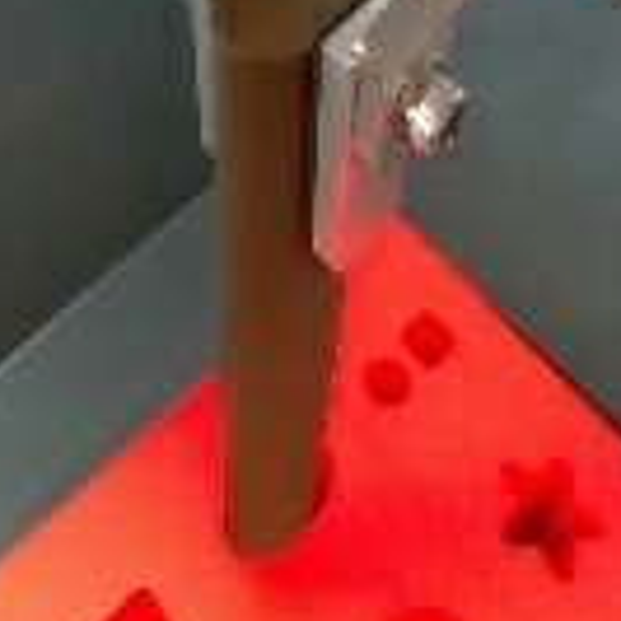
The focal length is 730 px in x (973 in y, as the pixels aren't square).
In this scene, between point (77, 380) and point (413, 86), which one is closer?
point (413, 86)

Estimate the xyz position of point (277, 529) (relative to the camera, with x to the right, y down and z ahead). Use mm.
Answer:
(-11, 53, 232)

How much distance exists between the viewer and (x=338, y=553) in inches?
10.15

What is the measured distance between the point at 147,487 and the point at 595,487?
166mm

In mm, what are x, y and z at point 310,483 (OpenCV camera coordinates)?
(0, 39, 221)

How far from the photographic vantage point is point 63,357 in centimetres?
34.9

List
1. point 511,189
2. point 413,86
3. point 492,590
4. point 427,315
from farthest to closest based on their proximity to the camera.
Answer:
point 511,189 > point 427,315 > point 492,590 > point 413,86

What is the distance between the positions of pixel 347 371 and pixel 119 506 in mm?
98

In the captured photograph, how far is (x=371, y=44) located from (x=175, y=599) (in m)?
0.177

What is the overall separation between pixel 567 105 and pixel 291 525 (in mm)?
217

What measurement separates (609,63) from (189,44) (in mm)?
203

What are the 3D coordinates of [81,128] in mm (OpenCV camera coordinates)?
(-109, -65, 340)

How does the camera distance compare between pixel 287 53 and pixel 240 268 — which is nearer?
pixel 287 53

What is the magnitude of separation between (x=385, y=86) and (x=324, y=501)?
0.185 m

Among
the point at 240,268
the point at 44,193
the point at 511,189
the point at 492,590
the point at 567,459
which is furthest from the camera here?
the point at 511,189

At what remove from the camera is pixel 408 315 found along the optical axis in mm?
312

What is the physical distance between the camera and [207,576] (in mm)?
250

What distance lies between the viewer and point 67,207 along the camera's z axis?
1.142 ft

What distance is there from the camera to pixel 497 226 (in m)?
0.374

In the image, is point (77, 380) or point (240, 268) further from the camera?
point (77, 380)

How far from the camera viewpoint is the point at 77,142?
34.1 centimetres

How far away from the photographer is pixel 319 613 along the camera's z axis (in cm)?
24.7

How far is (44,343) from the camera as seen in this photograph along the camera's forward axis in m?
0.352
